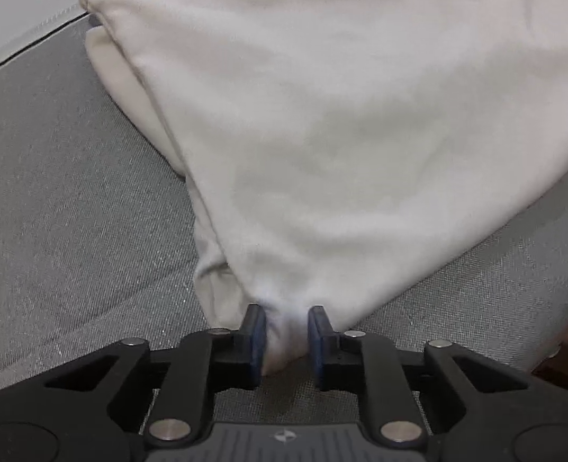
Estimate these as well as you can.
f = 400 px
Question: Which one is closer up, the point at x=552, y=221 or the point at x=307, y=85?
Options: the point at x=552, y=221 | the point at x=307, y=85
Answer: the point at x=307, y=85

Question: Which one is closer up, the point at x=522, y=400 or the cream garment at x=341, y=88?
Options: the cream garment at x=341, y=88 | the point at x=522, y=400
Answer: the point at x=522, y=400

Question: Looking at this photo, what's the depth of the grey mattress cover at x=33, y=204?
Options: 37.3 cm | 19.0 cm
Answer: 19.0 cm

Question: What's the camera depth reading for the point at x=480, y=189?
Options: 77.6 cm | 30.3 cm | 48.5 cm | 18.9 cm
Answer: 18.9 cm

